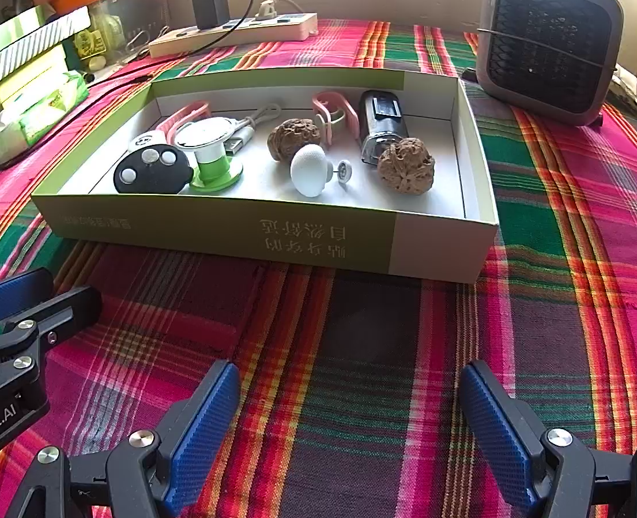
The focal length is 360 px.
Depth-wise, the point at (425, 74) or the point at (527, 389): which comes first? the point at (527, 389)
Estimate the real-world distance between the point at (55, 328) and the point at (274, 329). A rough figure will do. 9 cm
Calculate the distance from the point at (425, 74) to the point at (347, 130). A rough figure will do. 7 cm
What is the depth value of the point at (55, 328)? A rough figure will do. 11 cm
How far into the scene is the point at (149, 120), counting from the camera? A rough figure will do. 25 cm
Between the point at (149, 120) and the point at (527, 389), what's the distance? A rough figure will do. 31 cm
